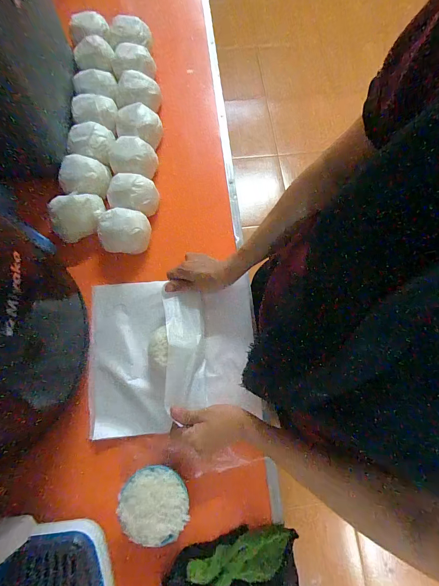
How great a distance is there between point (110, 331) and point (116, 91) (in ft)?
1.566

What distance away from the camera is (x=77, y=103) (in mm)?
571

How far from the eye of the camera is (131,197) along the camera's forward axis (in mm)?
519

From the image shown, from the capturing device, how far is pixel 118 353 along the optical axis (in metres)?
0.485

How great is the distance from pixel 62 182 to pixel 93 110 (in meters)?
0.172

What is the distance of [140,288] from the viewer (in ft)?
1.693

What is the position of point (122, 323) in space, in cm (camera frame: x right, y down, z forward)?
(-16.5, 5.1, 50.0)

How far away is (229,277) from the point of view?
1.558 ft

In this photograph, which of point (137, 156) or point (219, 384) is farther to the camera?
point (137, 156)

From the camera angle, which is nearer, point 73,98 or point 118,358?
point 118,358

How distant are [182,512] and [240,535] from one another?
110 mm

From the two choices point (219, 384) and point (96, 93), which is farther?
point (96, 93)

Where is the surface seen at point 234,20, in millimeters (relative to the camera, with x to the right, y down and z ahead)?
(30, -535, 579)

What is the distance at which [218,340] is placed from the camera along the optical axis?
1.616 feet

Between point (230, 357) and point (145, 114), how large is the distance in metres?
0.486

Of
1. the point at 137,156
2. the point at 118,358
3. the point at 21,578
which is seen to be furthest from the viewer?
the point at 137,156

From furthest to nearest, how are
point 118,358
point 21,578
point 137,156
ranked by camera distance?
1. point 137,156
2. point 118,358
3. point 21,578

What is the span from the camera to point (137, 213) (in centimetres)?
51.7

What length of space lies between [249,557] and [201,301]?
0.370 metres

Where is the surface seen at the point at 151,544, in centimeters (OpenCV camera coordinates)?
(-8.7, 31.9, 37.4)

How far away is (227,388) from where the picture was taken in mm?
467

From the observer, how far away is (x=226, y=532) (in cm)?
42.7

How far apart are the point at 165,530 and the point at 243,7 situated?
0.865 m
